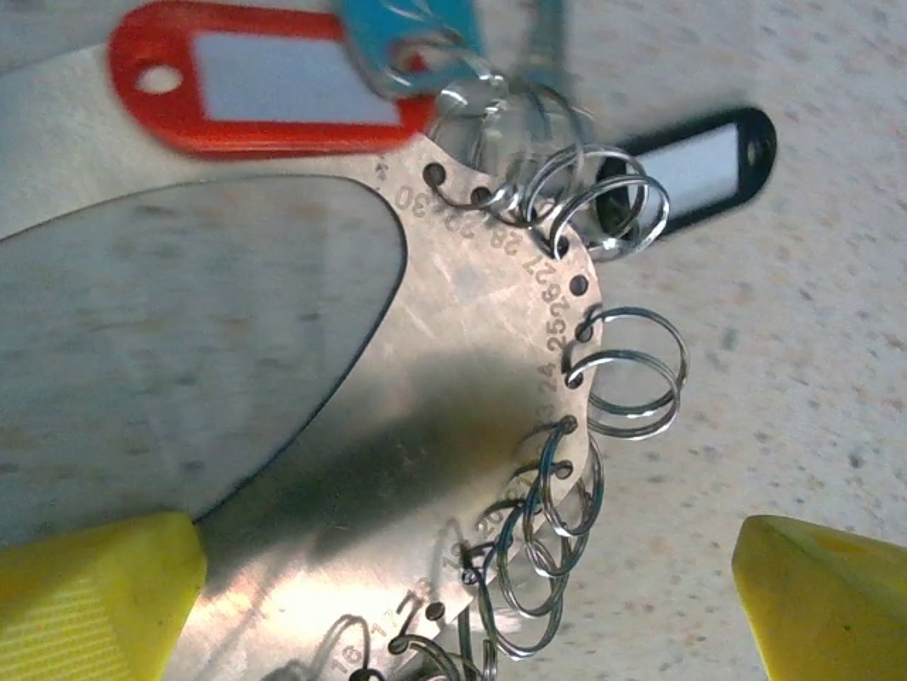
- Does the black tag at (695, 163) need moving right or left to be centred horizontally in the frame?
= left
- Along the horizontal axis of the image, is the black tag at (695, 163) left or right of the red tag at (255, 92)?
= right
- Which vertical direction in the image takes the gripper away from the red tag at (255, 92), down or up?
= down
